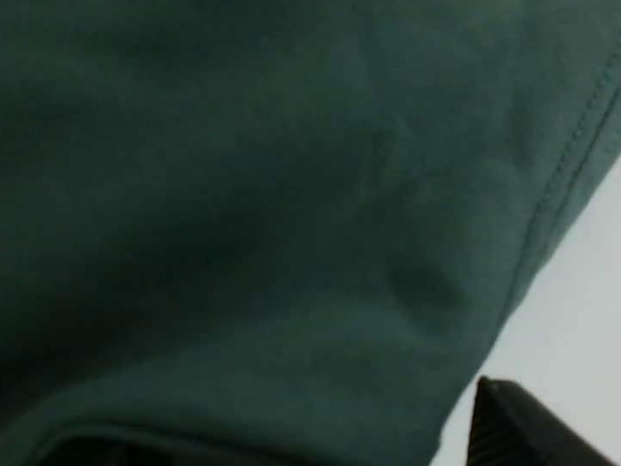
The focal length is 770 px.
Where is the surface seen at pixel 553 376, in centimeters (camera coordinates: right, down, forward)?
(4.4, 2.6, 14.1)

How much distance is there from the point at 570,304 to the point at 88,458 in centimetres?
9.0

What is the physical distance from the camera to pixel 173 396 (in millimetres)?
110

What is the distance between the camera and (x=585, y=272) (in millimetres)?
141

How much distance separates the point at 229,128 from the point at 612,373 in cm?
8.5

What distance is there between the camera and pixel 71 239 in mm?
111

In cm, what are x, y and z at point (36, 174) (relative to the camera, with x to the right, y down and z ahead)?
(-3.9, -0.8, 11.0)

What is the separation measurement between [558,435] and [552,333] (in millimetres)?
46

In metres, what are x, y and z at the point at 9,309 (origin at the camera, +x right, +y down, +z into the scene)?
(-0.043, 0.011, 0.111)

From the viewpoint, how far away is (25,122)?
11.0 cm

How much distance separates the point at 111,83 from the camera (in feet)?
0.37

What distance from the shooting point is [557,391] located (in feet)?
0.46

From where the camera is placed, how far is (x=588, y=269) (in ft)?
0.46

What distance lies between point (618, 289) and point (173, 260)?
0.269ft

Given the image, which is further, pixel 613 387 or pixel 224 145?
pixel 613 387

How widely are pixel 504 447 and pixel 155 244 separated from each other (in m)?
0.06

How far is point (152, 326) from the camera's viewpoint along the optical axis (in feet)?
0.38

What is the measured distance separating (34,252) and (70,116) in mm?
20

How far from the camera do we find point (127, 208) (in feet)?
0.37
